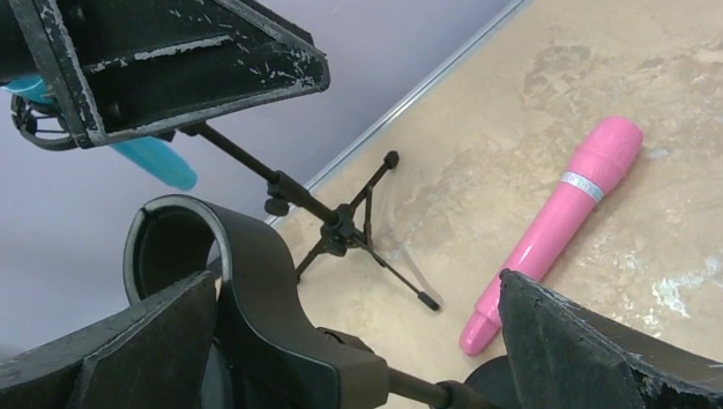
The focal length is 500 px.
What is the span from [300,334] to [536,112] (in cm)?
43.5

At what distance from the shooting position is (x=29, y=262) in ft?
2.051

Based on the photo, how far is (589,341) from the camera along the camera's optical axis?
0.092 m

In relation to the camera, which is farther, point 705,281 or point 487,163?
point 487,163

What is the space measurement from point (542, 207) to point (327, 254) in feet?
0.798

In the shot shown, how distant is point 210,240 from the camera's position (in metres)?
0.182

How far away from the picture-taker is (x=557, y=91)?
50.8cm

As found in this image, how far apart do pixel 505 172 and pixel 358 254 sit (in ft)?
0.584

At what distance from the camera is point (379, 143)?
615 mm

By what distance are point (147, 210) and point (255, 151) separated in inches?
19.45

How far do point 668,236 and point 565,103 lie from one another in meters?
0.168

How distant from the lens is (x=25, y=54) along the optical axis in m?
0.189

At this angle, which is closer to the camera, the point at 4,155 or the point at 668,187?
the point at 668,187

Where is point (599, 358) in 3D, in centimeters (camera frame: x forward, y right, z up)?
(8.7, 4.2, -2.7)

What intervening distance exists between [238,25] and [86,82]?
0.051m

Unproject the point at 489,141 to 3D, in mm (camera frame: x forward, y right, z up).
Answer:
(526, 133, 65)

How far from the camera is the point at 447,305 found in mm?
468

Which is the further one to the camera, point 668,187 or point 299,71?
point 668,187

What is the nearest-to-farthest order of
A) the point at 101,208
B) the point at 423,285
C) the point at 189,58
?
the point at 189,58 → the point at 423,285 → the point at 101,208

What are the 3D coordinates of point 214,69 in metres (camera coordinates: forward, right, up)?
(0.172, -0.050, 0.046)

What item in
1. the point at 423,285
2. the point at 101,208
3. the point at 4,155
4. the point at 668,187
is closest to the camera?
the point at 668,187

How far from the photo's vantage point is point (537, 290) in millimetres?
122

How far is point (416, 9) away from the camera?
607 millimetres
